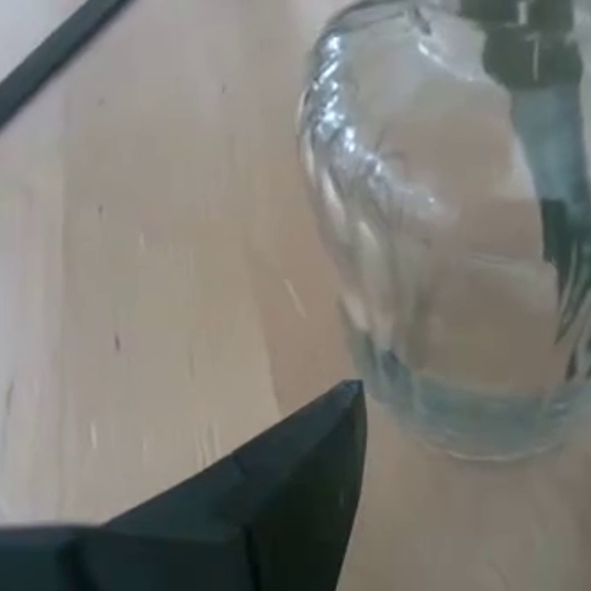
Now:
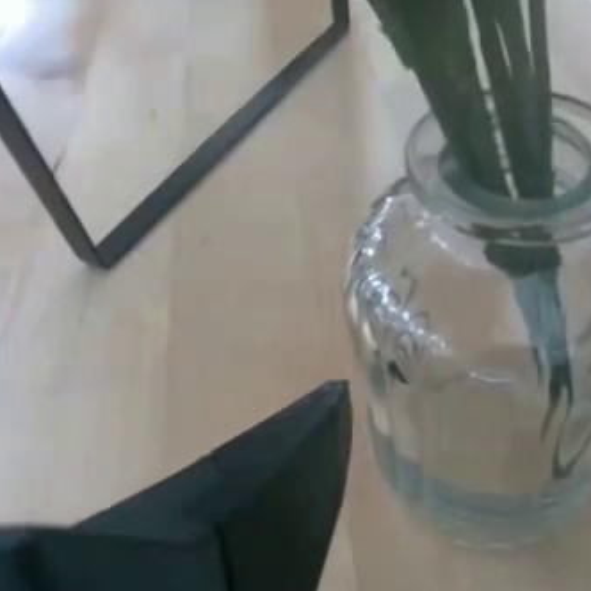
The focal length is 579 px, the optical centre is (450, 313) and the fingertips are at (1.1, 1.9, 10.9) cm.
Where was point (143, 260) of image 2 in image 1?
[29, 125]
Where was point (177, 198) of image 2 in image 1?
[66, 55]
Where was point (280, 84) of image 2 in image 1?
out of view
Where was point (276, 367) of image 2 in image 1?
[192, 237]
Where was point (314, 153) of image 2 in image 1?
[228, 0]
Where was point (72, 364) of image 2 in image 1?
out of view
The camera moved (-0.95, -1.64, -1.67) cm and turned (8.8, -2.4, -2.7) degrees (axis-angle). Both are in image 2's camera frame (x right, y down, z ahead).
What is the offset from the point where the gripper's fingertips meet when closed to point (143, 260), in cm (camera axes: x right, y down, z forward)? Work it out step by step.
In image 1: (29, 125)
Lens distortion: small
Without the rotation = (29, 125) rotated by (-8.8, 2.4, 2.7) degrees = (87, 206)
Disparity in x = 87 - 143 = -56 px
Pixels from centre = 87 - 450 = -363 px
Depth = (focal length * move right - pixels from centre * move ahead) / disparity = (579 * (-0.95) - (-363) * (-1.67)) / (-56) = (-550.05 - 606.21) / (-56) = -1156.26 / (-56) = 20.6 cm
Right of the camera = (x - centre x) * depth / focal length = (143 - 450) * 20.6 / 579 = -10.9 cm
Down from the camera = (y - centre y) * depth / focal length = (260 - 313) * 20.6 / 579 = -1.9 cm
Offset = (right, down, depth) - fingertips = (-10.9, -1.9, 20.6) - (1.1, 1.9, 10.9) = (-12.0, -3.8, 9.7) cm
Between the fingers? no
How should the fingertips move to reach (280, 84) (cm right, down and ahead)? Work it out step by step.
In image 1: out of view, so can't triangulate
Depth by eye ~ 27.6 cm
Right of the camera = (x - centre x) * depth / focal length = (280 - 450) * 27.6 / 579 = -8.1 cm
Down from the camera = (y - centre y) * depth / focal length = (84 - 313) * 27.6 / 579 = -10.9 cm
Offset = (right, down, depth) - fingertips = (-8.1, -10.9, 27.6) - (1.1, 1.9, 10.9) = (-9.2, -12.8, 16.7) cm
Between the fingers? no
